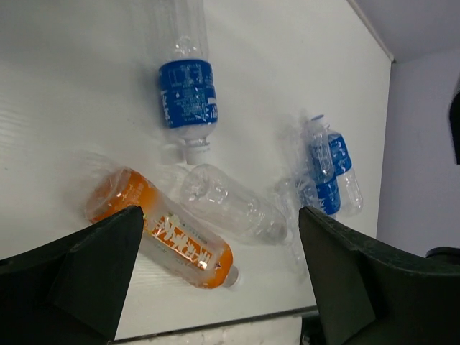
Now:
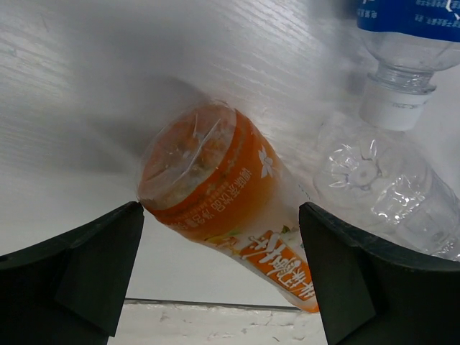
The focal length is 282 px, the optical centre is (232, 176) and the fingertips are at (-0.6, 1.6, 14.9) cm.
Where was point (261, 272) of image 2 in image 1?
[167, 246]
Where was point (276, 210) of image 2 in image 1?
[162, 204]
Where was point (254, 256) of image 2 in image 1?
[160, 234]
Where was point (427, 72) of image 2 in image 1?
[203, 137]
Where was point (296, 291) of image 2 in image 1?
[195, 261]
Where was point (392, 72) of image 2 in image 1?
[190, 141]
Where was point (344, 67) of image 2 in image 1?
[172, 147]
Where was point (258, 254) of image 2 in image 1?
[162, 233]
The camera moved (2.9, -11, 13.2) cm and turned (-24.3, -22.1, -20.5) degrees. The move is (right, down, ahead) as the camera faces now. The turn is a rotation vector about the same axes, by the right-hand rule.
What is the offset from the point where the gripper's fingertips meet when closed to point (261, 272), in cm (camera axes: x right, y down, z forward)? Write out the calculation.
In image 1: (167, 246)
Lens distortion: small
Without the rotation = (167, 246) rotated by (24.3, 22.1, 20.5) degrees = (278, 118)
Parallax in y = 118 - 272 = -154 px
Pixels from centre = 118 - 176 = -58 px
Depth = (focal length * move down - pixels from centre * move ahead) / parallax = (282 * (-11) - (-58) * 13.2) / (-154) = (-3102 - (-765.6)) / (-154) = -2336.4 / (-154) = 15.2 cm
Right of the camera = (x - centre x) * depth / focal length = (261 - 232) * 15.2 / 282 = 1.6 cm
Down from the camera = (y - centre y) * depth / focal length = (272 - 176) * 15.2 / 282 = 5.2 cm
Offset = (right, down, depth) - fingertips = (1.6, 5.2, 15.2) - (-0.6, 1.6, 14.9) = (2.2, 3.6, 0.3) cm
Is that point where the fingertips would close? no
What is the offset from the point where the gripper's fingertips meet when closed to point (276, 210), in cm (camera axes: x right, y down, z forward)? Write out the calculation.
In image 1: (162, 204)
Lens distortion: small
Without the rotation = (162, 204) rotated by (24.3, 22.1, 20.5) degrees = (288, 75)
Parallax in y = 75 - 210 = -135 px
Pixels from centre = 75 - 176 = -101 px
Depth = (focal length * move down - pixels from centre * move ahead) / parallax = (282 * (-11) - (-101) * 13.2) / (-135) = (-3102 - (-1333.2)) / (-135) = -1768.8 / (-135) = 13.1 cm
Right of the camera = (x - centre x) * depth / focal length = (276 - 232) * 13.1 / 282 = 2.0 cm
Down from the camera = (y - centre y) * depth / focal length = (210 - 176) * 13.1 / 282 = 1.6 cm
Offset = (right, down, depth) - fingertips = (2.0, 1.6, 13.1) - (-0.6, 1.6, 14.9) = (2.6, 0.0, -1.8) cm
Is that point where the fingertips would close? maybe
